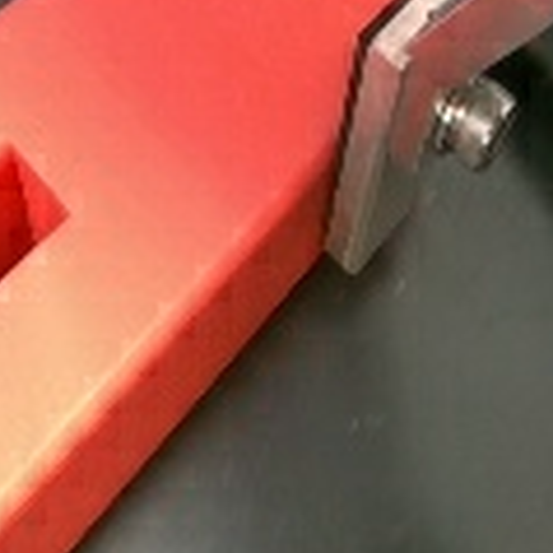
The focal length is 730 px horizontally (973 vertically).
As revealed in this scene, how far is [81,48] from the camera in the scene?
0.137m

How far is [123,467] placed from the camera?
118mm

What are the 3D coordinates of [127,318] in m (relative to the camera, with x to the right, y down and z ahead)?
(-0.023, 0.005, 0.112)

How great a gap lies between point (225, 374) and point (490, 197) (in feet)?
0.210

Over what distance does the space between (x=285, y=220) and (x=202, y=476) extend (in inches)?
1.42

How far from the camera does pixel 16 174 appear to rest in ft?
0.420

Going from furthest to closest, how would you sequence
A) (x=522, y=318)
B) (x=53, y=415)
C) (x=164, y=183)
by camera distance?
(x=522, y=318)
(x=164, y=183)
(x=53, y=415)

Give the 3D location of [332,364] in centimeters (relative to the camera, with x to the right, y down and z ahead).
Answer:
(1.0, 1.2, 13.7)

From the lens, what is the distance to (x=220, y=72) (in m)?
0.137

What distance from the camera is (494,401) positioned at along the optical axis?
136mm

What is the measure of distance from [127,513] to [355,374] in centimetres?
4.5

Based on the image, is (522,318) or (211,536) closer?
(211,536)

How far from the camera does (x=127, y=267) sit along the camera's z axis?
0.382 ft

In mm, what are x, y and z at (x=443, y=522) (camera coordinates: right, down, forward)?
(27, 30, 125)

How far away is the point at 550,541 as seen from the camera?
0.125m

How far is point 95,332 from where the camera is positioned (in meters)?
0.111

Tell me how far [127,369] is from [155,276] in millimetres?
13

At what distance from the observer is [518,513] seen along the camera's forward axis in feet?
0.416

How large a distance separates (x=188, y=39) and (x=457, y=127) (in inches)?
2.12

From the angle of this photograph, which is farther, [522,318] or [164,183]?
[522,318]

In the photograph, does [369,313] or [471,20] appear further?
[369,313]

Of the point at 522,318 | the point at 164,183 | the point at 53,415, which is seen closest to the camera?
the point at 53,415

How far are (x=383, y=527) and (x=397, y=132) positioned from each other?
48 millimetres
